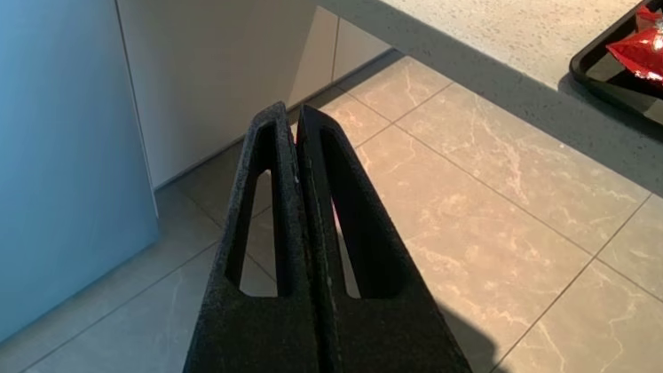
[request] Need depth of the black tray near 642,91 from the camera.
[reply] 0.50 meters
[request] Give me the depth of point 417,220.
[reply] 1.52 meters
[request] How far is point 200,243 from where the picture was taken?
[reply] 1.40 meters
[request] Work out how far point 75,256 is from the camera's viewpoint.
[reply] 1.16 meters
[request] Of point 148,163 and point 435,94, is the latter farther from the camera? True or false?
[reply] true
